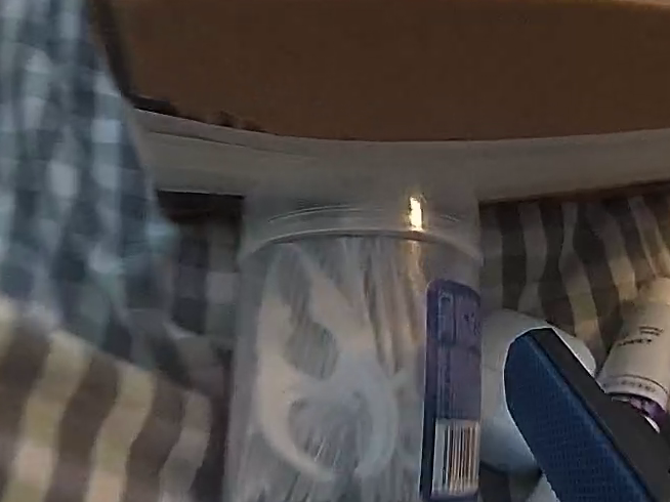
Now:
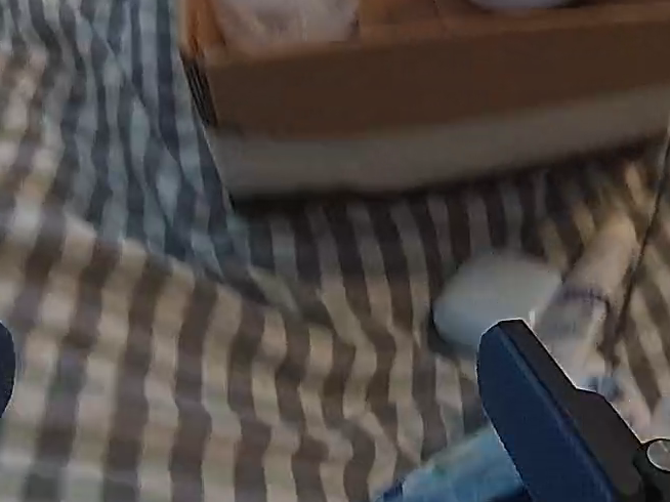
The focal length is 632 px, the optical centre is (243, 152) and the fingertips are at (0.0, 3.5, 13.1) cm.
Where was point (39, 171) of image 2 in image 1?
out of view
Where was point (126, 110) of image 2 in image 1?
[24, 56]
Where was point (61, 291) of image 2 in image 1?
out of view
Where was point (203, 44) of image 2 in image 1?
out of view
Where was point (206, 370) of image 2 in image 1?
[97, 462]
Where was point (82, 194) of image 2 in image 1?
out of view
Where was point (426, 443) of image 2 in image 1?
out of view
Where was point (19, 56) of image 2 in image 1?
out of view
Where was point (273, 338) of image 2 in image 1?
[192, 429]
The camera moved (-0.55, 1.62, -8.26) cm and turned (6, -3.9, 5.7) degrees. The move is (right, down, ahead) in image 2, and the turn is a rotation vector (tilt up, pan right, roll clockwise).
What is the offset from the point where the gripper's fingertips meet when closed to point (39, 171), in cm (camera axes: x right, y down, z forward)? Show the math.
Same point in image 1: out of view, so can't triangulate
Depth ≈ 24.6 cm
Right of the camera ≈ -8.3 cm
Down from the camera ≈ 0.8 cm
From the fingertips = (right, down, depth) − fingertips = (-8.3, 0.8, 24.6) − (0.0, 3.5, 13.1) = (-8.3, -2.7, 11.5) cm
Would closing now pinch that exact spot? no
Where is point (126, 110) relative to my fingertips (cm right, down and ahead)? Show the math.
Same point in image 1: (24, 56)
Lens distortion: too large to triangulate
Depth ≈ 29.3 cm
Right of the camera = (x − centre x) × depth / focal length = (126 − 243) × 29.3 / 632 = -5.4 cm
Down from the camera = (y − centre y) × depth / focal length = (110 − 152) × 29.3 / 632 = -1.9 cm
From the fingertips = (right, down, depth) − fingertips = (-5.4, -1.9, 29.3) − (0.0, 3.5, 13.1) = (-5.4, -5.4, 16.2) cm
Would closing now pinch that exact spot? no
